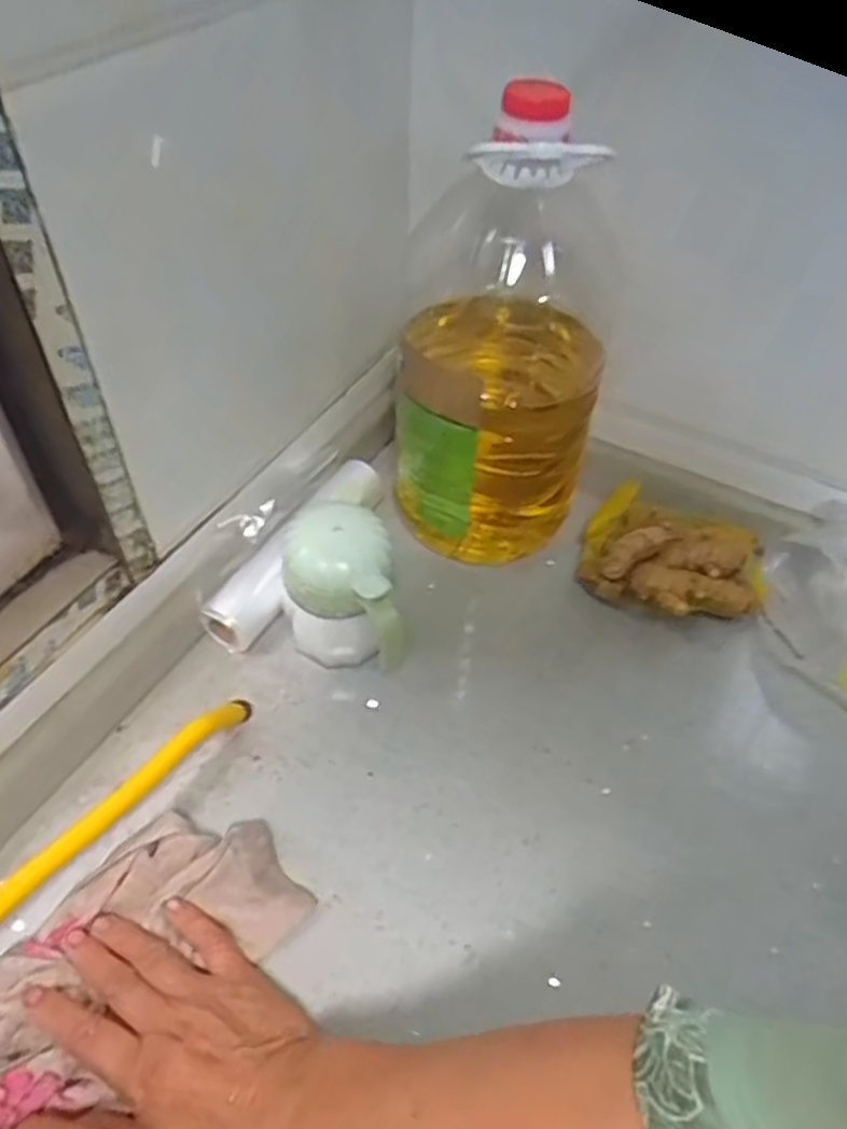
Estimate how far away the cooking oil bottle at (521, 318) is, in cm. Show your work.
Edges: (533, 76), (487, 564)
Physical span ~ 37.8 cm
Span in the image = sqrt((533 - 487)**2 + (564 - 76)**2) = 490 px
Focal length ~ 750 px
Depth = focal length * physical span / span in the image = 750 * 37.8 / 490 = 57.9 cm
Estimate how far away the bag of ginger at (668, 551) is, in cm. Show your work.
Edges: (583, 529), (760, 604)
Physical span ~ 16.2 cm
Span in the image = sqrt((760 - 583)**2 + (604 - 529)**2) = 192 px
Depth = focal length * physical span / span in the image = 750 * 16.2 / 192 = 63.3 cm
